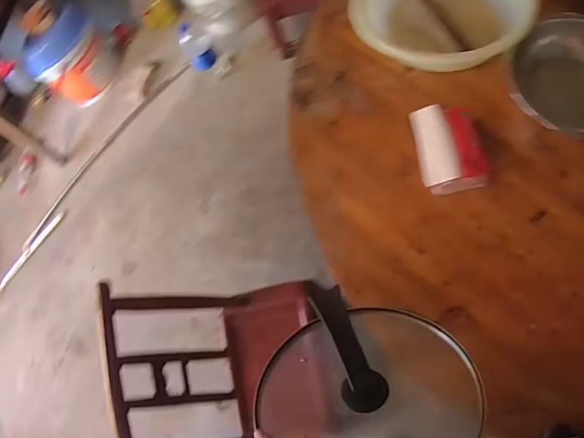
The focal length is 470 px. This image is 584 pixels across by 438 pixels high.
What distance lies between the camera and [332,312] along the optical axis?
0.569m

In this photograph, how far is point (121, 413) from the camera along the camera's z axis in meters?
0.770

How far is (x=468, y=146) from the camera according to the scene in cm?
68.4

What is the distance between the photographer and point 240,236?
149.9 cm

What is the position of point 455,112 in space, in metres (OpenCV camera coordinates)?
(0.255, -0.179, 0.710)

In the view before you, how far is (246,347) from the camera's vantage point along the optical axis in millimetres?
1112

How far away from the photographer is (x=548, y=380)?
58.2cm

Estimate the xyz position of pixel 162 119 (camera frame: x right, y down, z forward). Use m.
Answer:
(-0.543, -0.402, 1.809)

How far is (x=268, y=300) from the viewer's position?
113.1 centimetres

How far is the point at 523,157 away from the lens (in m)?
0.698

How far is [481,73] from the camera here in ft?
2.465
